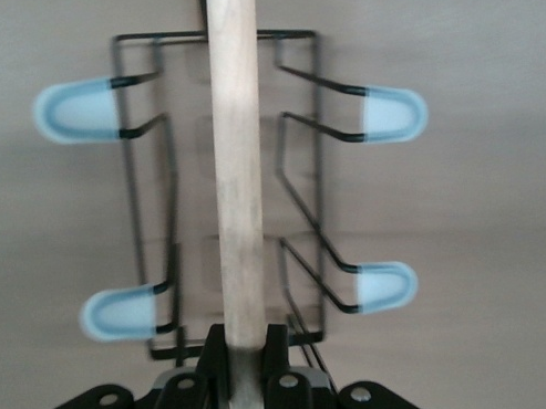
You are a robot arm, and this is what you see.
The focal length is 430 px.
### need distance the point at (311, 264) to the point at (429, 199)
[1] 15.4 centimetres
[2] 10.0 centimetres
2

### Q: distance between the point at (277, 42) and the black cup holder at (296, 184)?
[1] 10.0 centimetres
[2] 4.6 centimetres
1

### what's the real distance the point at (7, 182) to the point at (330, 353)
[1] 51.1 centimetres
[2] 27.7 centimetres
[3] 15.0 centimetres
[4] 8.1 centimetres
2

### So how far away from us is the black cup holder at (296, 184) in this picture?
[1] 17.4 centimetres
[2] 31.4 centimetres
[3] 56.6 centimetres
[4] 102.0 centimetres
2

